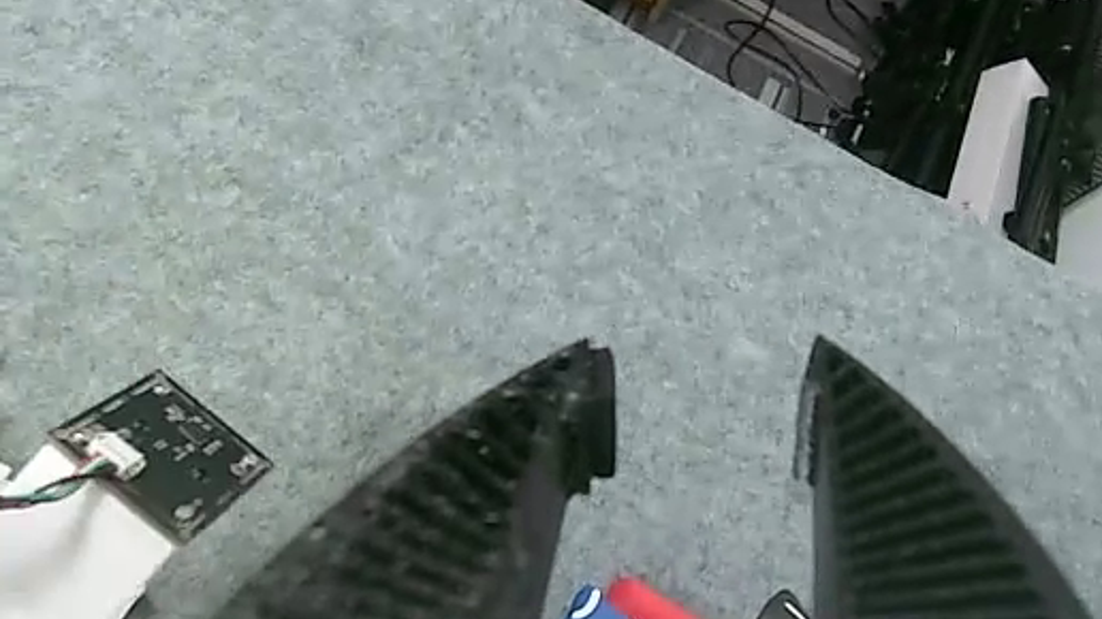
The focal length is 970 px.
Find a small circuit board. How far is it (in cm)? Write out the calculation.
Position in the image: (201, 468)
Opposite edges: (103, 402), (227, 506)
Apparent span = √((227 − 103)² + (506 − 402)²) = 162 px
Actual span ≈ 5.1 cm
Distance = focal length × actual span / apparent span = 970 × 5.1 / 162 = 30.5 cm
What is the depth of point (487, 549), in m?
0.09
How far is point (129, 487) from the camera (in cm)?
29.4
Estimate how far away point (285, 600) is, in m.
0.08
